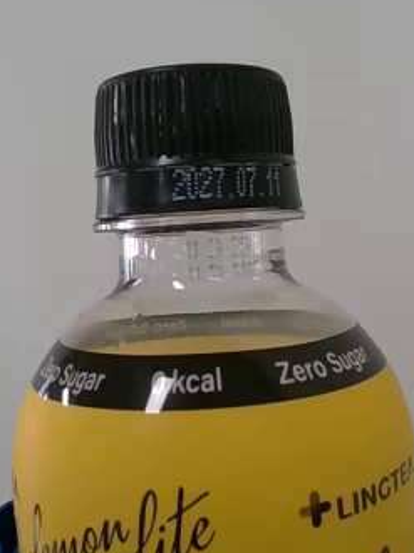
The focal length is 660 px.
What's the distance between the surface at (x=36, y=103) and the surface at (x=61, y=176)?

4.2 cm

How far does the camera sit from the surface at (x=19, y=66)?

35.1 cm

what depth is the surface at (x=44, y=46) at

34.3 cm

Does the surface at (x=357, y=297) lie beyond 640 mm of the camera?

no

